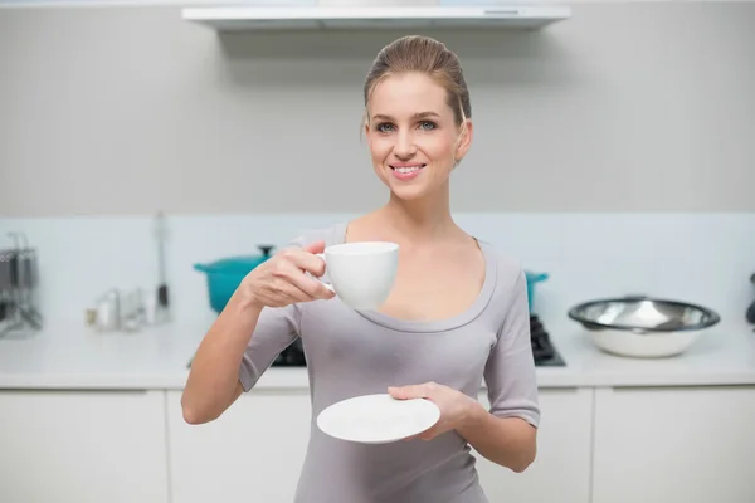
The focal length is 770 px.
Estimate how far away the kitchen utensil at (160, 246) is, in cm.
248.2
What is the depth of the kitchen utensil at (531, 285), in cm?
222.5
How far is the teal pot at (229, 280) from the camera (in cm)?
224.8
